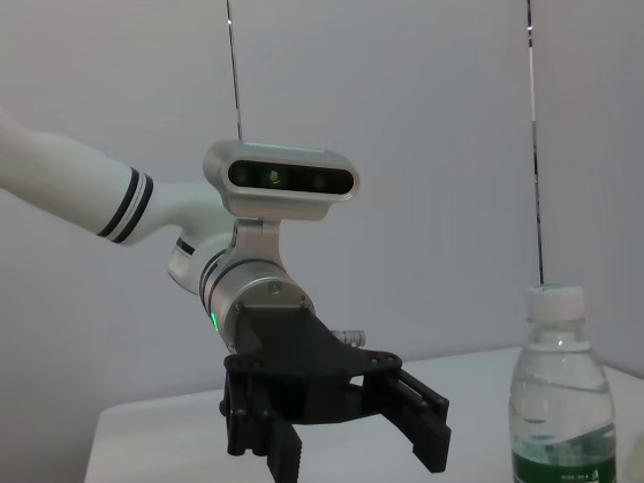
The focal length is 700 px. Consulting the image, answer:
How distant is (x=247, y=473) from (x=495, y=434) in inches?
9.25

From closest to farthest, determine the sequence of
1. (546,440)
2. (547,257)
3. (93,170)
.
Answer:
1. (546,440)
2. (93,170)
3. (547,257)

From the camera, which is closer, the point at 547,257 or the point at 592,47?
the point at 592,47

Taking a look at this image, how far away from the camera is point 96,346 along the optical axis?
853 mm

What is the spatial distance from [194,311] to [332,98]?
31.9 centimetres

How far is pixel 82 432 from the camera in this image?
854 mm

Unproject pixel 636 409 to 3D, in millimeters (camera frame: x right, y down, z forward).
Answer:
(315, 169, 703)

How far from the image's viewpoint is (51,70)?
31.40 inches

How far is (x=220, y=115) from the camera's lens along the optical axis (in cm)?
84.9

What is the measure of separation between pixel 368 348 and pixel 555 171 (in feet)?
1.12

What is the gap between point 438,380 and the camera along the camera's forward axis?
2.769ft

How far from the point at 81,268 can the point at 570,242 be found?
24.16 inches

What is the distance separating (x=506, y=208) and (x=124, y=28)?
1.757 ft

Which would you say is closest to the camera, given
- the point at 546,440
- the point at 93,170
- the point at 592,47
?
the point at 546,440

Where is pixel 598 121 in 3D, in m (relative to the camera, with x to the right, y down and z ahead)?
(0.328, -0.142, 0.826)

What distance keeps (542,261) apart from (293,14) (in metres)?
0.47

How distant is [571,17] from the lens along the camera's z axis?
84.8 cm

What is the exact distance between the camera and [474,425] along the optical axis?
0.69 metres

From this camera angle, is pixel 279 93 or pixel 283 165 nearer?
pixel 283 165

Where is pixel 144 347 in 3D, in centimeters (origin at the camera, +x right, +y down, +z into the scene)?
(-21.8, 13.0, 86.8)

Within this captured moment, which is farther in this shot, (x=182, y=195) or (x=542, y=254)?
(x=542, y=254)

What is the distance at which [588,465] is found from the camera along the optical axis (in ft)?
1.28

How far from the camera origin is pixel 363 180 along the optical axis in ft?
2.94
